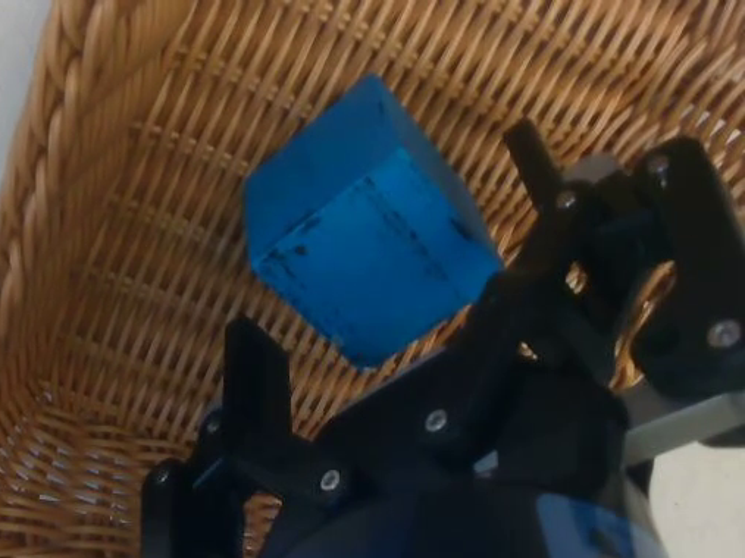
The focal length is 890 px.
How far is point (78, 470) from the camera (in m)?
0.32
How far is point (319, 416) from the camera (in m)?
0.33
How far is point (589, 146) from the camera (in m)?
0.28
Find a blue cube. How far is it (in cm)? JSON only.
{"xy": [368, 234], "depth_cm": 22.3}
